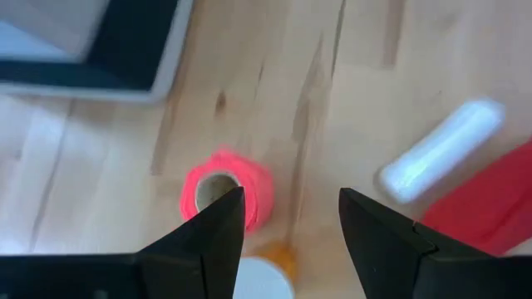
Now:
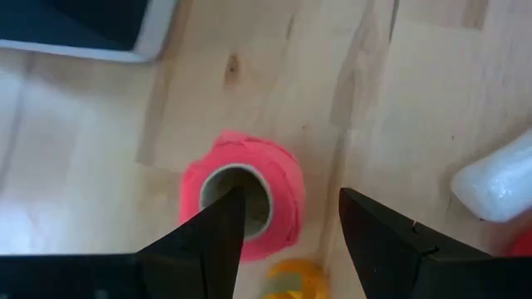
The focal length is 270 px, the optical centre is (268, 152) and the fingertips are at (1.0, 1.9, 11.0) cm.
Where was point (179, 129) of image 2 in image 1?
[182, 148]
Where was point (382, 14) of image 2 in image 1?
[326, 59]
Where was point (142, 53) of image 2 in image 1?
[156, 94]
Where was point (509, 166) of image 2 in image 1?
[414, 163]
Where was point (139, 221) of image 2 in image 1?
[150, 218]
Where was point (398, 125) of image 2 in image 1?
[341, 139]
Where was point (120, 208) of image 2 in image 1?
[135, 209]
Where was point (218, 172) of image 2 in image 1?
[209, 178]
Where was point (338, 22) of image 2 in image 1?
[295, 67]
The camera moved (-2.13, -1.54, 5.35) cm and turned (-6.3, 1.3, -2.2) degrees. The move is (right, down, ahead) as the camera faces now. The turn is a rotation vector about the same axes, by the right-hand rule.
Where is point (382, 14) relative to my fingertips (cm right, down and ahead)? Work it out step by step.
Same point in image 1: (326, 59)
Lens distortion: small
Corrected for the turn = (326, 59) rotated by (6.3, -1.3, 2.2) degrees = (326, 27)
Disparity in x = 326 − 382 = -56 px
Pixels from centre = 326 − 268 = 58 px
Depth = (focal length × move right − pixels from centre × move ahead) / disparity = (270 × (-2.13) − 58 × 5.35) / (-56) = (-575.1 − 310.3) / (-56) = -885.4 / (-56) = 15.8 cm
Right of the camera ≈ 6.8 cm
Down from the camera ≈ -8.2 cm
From the fingertips = (right, down, depth) − fingertips = (6.8, -8.2, 15.8) − (1.0, 1.9, 11.0) = (5.8, -10.1, 4.8) cm
Between the fingers? no
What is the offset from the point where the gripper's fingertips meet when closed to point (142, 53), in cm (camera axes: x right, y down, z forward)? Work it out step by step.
Same point in image 1: (156, 94)
Lens distortion: small
Corrected for the turn = (156, 94) rotated by (6.3, -1.3, 2.2) degrees = (148, 57)
Disparity in x = 148 − 142 = 6 px, too small to triangulate
Estimated depth ≈ 15.3 cm
Right of the camera = (x − centre x) × depth / focal length = (142 − 268) × 15.3 / 270 = -7.1 cm
Down from the camera = (y − centre y) × depth / focal length = (53 − 152) × 15.3 / 270 = -5.6 cm
From the fingertips = (right, down, depth) − fingertips = (-7.1, -5.6, 15.3) − (1.0, 1.9, 11.0) = (-8.1, -7.5, 4.3) cm
Between the fingers? no
